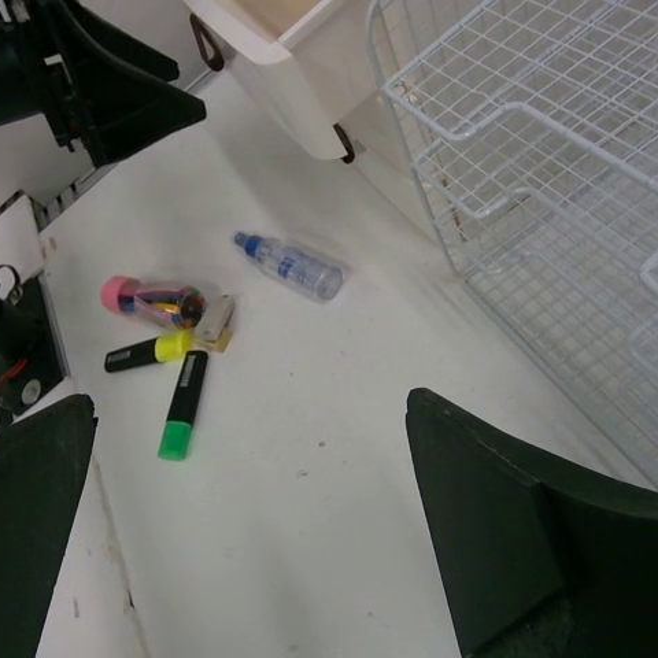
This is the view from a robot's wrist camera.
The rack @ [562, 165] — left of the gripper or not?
no

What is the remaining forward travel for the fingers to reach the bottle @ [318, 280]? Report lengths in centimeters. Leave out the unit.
25.6

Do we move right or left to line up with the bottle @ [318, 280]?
right

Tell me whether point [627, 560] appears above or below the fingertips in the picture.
below

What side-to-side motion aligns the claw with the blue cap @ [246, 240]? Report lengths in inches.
left 0.6

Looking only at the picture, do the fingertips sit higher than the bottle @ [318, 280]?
no

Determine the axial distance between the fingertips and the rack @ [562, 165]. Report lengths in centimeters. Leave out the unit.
27.8

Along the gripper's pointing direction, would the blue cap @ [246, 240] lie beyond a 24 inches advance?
no

